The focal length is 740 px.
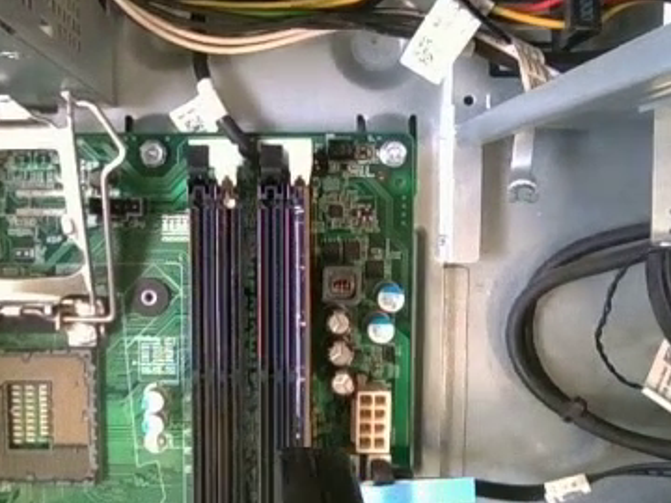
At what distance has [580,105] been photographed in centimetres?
14.5

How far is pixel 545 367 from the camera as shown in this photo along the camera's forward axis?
0.248 meters

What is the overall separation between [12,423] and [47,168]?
0.079 metres

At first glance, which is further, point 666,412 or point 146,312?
point 666,412

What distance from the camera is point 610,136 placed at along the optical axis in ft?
0.796

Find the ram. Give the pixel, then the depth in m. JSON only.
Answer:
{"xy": [276, 325], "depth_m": 0.218}

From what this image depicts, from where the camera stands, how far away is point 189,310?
0.712ft

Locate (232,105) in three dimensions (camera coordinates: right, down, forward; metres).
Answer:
(-0.032, -0.045, 0.228)

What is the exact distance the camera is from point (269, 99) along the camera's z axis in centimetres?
22.9

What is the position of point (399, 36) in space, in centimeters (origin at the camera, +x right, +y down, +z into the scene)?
(1.8, -6.3, 22.1)

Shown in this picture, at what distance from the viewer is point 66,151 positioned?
19.1 centimetres

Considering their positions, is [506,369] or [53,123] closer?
[53,123]

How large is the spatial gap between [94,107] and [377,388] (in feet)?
0.370

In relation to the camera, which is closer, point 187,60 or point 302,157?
point 302,157

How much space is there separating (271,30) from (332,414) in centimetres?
11.7

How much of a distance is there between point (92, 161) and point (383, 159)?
86mm

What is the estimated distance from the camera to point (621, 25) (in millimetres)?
224

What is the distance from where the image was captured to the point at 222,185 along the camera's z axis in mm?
209
